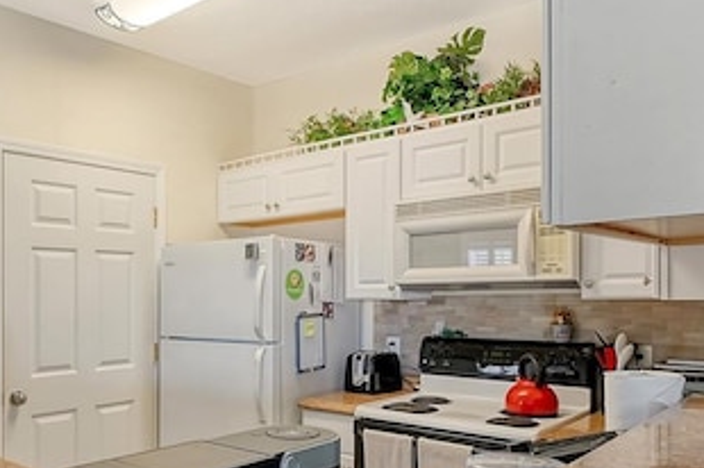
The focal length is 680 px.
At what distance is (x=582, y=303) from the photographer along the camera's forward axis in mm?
3067

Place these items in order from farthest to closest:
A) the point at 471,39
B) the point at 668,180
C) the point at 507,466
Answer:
the point at 471,39 → the point at 668,180 → the point at 507,466

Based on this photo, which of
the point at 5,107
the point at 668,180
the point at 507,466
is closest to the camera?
the point at 507,466

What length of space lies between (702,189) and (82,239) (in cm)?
239

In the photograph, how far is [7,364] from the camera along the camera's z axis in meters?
2.60

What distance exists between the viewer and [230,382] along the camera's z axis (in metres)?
2.94

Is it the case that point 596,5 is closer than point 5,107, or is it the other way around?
point 596,5

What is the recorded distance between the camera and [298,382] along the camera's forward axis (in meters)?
3.01

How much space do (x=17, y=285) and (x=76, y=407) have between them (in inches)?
24.5

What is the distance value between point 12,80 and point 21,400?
1.37 m

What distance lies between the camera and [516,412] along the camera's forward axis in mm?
2662

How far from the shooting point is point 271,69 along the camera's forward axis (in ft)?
12.4

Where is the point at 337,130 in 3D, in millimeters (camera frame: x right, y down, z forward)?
(-96, -499, 3425)

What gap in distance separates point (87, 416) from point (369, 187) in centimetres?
166

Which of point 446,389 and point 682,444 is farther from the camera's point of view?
point 446,389

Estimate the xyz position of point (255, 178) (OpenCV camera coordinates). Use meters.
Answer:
(-0.53, -0.29, 3.61)

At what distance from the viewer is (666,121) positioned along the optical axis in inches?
61.0

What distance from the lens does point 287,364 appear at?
2.95 m

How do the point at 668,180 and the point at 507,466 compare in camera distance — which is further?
the point at 668,180

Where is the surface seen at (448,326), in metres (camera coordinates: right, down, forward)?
(0.43, 0.44, 3.35)

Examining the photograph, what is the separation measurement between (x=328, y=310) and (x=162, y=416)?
0.97m

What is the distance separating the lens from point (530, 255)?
2.74 m

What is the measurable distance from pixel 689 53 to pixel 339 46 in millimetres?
2200
